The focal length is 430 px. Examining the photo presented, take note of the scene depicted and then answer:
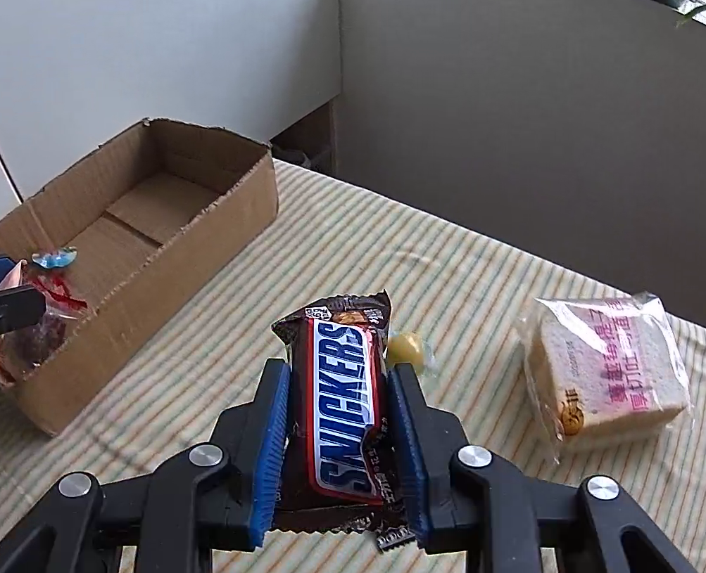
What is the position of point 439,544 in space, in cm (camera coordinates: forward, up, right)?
(6.7, -4.6, 1.6)

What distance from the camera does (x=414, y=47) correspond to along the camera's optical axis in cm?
65.7

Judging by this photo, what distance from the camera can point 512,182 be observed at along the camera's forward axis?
73.3 cm

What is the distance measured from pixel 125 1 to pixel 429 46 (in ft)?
1.595

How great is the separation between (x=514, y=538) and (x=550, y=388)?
181 millimetres

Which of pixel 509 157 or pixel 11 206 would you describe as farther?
pixel 509 157

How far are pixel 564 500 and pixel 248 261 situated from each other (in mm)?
286

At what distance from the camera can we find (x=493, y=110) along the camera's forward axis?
66.2 cm

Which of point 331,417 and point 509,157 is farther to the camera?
point 509,157

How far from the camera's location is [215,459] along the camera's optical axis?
0.076 meters

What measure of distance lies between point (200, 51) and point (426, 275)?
424 mm

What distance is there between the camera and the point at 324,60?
71.4cm

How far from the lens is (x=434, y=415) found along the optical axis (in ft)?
0.308

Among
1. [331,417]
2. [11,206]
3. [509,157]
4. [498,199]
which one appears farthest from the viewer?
[498,199]

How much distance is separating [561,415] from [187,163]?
369mm

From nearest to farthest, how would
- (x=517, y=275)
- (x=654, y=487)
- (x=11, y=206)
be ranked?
(x=654, y=487)
(x=517, y=275)
(x=11, y=206)

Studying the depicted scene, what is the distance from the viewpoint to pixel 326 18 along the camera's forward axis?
66.1 cm

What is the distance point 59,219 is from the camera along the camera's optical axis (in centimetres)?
31.9

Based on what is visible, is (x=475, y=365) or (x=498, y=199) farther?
(x=498, y=199)

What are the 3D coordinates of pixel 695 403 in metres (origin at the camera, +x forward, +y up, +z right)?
(0.233, -0.088, 0.248)

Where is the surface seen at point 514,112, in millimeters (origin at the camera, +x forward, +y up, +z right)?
(643, 284, 271)

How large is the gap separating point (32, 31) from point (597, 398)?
0.544 metres

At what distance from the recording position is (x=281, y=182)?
0.386m
